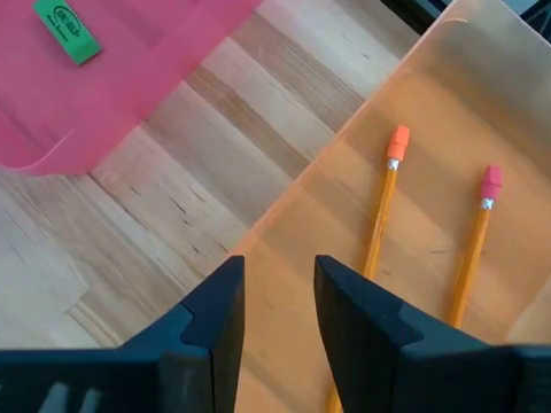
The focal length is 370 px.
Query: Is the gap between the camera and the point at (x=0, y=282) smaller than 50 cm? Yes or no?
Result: Yes
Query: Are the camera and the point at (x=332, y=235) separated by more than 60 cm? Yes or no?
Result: No
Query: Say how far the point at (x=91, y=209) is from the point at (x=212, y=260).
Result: Roughly 8.6 cm
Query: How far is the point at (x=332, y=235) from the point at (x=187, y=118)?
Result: Roughly 12.5 cm
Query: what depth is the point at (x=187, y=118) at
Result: Roughly 24.7 cm
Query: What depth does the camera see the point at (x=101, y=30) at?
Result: Roughly 24.6 cm
